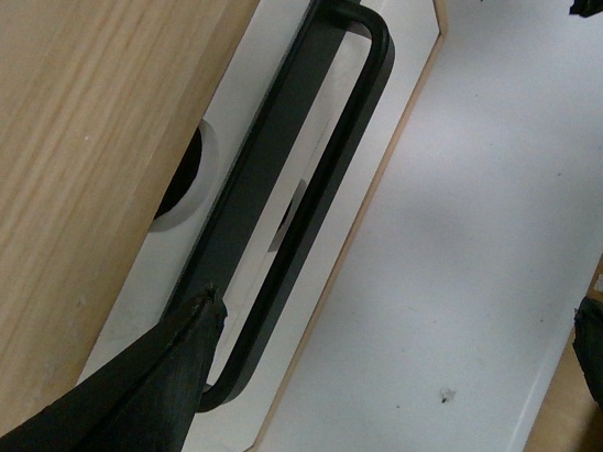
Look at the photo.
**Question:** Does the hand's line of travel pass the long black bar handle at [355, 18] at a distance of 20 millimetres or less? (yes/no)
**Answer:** No.

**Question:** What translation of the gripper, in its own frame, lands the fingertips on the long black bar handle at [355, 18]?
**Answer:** 7 millimetres left, 46 millimetres up, 100 millimetres forward.

